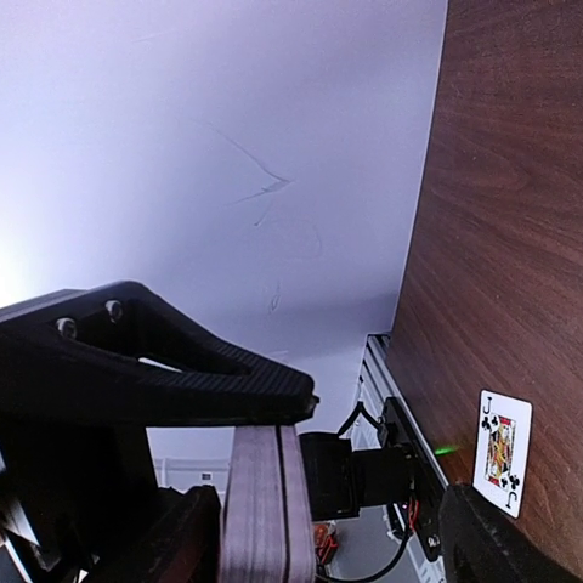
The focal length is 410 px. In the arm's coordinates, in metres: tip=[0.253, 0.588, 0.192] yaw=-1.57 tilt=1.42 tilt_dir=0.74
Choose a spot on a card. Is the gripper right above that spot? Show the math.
Card: at (504, 415)
Where the gripper would land: (331, 509)
Error right in the image ≈ -0.156 m, ignoring height (the point only appears right of the landing spot because of the viewpoint)
Error up in the image ≈ 0.035 m
Image right, in the arm's axes = (cos(yaw), sin(yaw)) = (cos(-1.57), sin(-1.57)) = (0.001, -1.000)
Image up, in the arm's axes = (-sin(yaw), cos(yaw)) = (1.000, 0.001)
Move = error right × image right + error up × image up = -0.156 × (0.001, -1.000) + 0.035 × (1.000, 0.001) = (0.035, 0.156) m
Goal = tip + move = (0.253, 0.588) + (0.035, 0.156) = (0.288, 0.744) m
Length of the move = √(0.035² + 0.156²) = 0.160 m
Lined up (within 0.02 m)? 0.160 ≥ 0.02, so no
